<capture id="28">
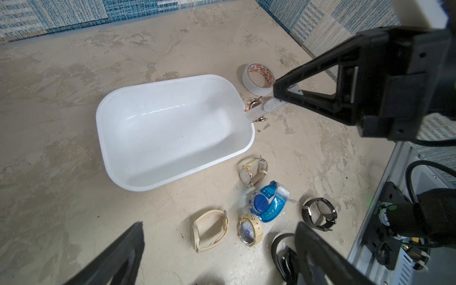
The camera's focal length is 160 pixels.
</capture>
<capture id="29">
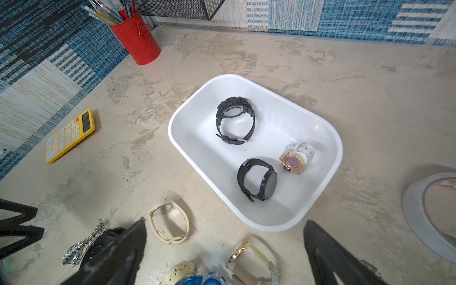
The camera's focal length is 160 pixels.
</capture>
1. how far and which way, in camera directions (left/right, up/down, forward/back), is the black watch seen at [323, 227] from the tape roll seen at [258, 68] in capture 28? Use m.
0.092 meters right, 0.343 meters down, 0.134 meters back
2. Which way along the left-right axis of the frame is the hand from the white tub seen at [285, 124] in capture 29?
Left
